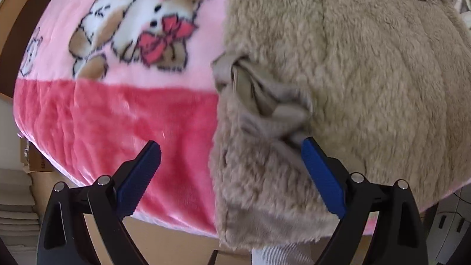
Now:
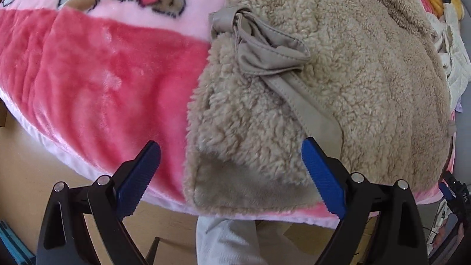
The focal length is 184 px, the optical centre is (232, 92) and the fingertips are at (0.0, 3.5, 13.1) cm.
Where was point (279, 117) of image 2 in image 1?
[290, 170]
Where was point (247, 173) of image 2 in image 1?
[269, 215]
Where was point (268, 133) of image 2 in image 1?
[282, 186]
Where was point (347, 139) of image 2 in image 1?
[369, 170]
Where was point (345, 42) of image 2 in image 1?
[360, 58]
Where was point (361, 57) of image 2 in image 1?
[381, 71]
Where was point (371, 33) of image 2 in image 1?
[391, 25]
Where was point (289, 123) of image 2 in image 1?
[301, 173]
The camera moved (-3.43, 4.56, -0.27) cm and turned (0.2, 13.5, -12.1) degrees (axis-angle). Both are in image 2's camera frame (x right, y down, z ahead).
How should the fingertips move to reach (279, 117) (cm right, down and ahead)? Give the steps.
In image 1: (290, 170)
Lens distortion: too large to triangulate
Depth by eye: about 14.1 cm
Right of the camera = (x - centre x) * depth / focal length = (279 - 232) * 14.1 / 184 = 3.6 cm
Down from the camera = (y - centre y) * depth / focal length = (117 - 92) * 14.1 / 184 = 1.9 cm
Offset = (right, down, depth) - fingertips = (3.6, 1.9, 14.1) - (0.0, 3.5, 13.1) = (3.6, -1.6, 1.0) cm
Between the fingers? maybe
